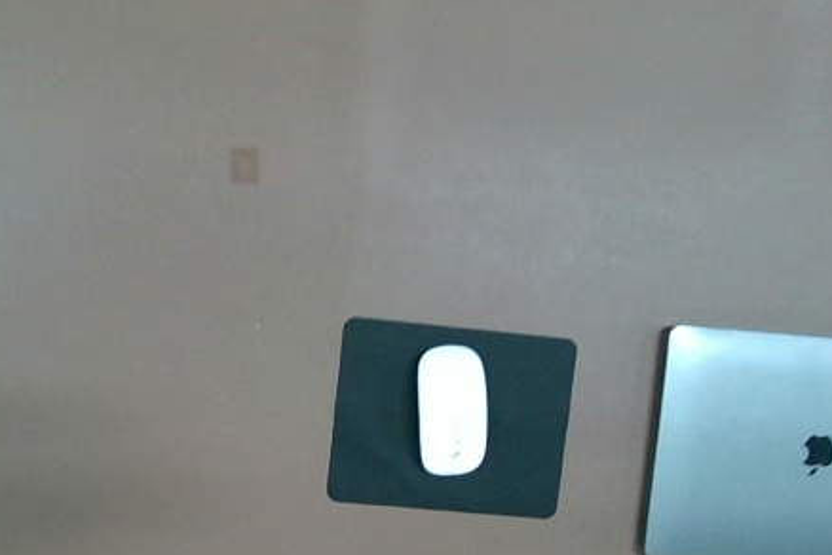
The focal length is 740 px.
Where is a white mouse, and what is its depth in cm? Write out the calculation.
Location: (453, 398)
Endpoints: (453, 344), (453, 474)
Apparent size = 474 - 344 = 130 px
True size: about 11.4 cm
Distance from the camera = focal length * true size / apparent size = 740 * 11.4 / 130 = 64.9 cm
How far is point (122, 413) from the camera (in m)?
0.634
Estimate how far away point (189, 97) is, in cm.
61.0
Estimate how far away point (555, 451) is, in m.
0.658
